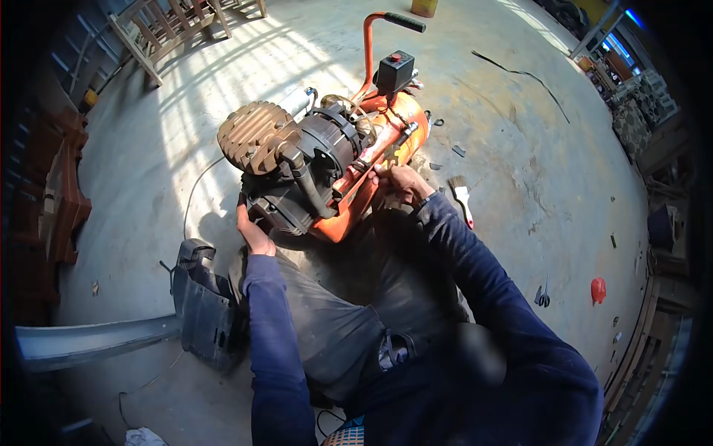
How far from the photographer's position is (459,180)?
31.12 inches

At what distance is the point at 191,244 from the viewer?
1.865 feet

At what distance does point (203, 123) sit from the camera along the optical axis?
0.823 metres

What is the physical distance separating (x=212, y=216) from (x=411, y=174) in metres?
0.762

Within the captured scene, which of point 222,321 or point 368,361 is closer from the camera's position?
point 368,361

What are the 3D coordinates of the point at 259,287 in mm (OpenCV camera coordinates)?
(-158, 89, 355)

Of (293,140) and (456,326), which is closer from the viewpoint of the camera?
(293,140)

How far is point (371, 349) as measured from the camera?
1.318ft

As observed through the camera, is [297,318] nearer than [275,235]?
Yes

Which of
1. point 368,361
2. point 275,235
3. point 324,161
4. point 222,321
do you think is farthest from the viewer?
point 275,235

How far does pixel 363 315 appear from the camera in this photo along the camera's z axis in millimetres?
446

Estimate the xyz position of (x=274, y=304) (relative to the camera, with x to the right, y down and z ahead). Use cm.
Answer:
(-13.5, 12.0, 35.9)

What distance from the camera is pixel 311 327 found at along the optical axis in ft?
1.324

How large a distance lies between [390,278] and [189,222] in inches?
32.07

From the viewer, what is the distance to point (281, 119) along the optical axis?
0.249m

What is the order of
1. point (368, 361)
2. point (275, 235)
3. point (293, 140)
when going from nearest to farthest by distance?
point (293, 140) < point (368, 361) < point (275, 235)

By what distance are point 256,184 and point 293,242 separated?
0.436 meters

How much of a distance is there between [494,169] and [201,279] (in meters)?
1.241

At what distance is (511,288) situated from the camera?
306mm

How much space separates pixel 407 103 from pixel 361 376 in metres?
0.666

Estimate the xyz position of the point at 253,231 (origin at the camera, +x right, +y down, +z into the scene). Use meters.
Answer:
(-0.171, -0.004, 0.365)

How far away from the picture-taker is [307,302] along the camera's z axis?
0.424m

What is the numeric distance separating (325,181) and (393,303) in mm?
274
